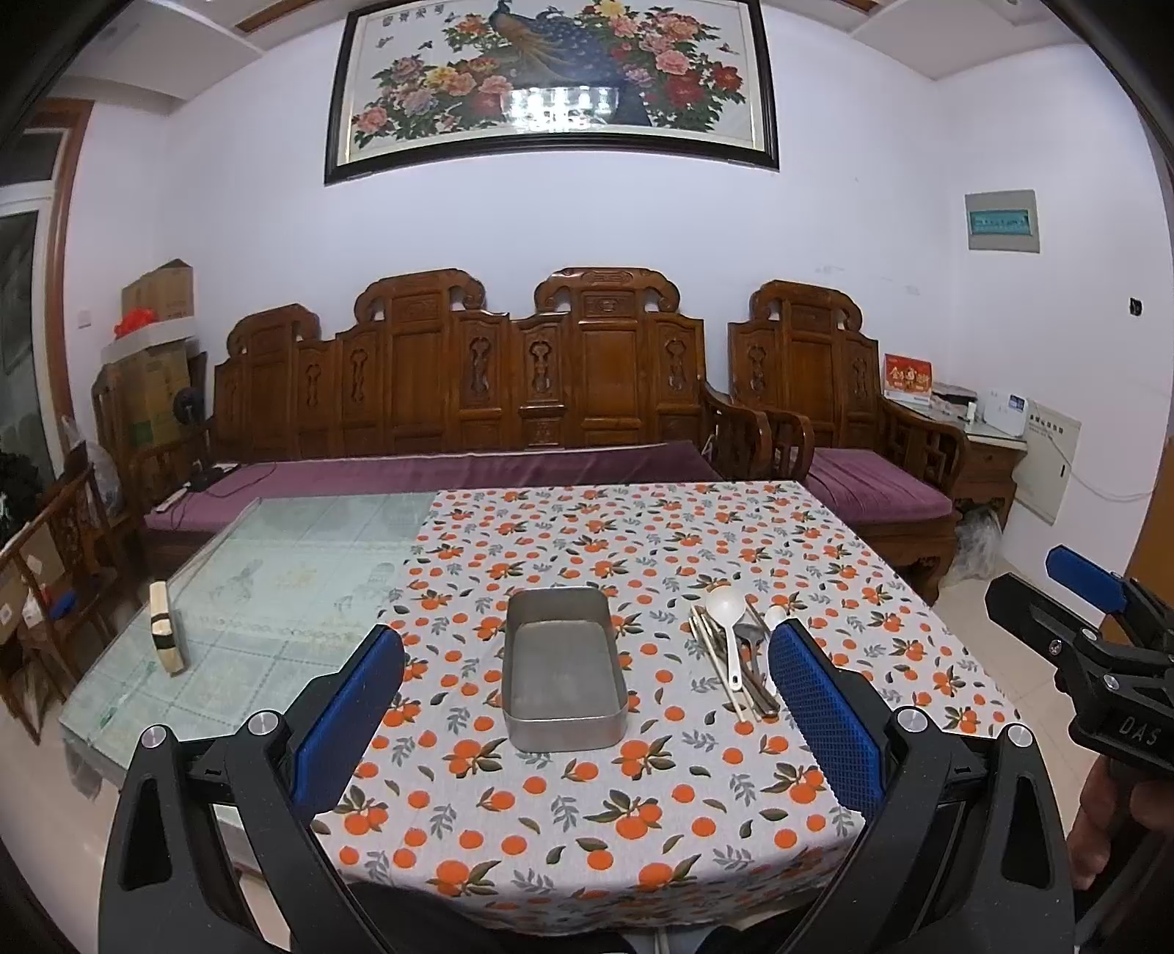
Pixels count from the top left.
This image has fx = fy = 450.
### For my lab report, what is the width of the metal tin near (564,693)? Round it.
The metal tin near (564,693): about 5 inches.

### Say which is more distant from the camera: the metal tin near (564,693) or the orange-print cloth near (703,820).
The metal tin, it's more distant.

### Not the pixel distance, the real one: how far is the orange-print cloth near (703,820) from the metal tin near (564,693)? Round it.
Around 8 inches, point to point.

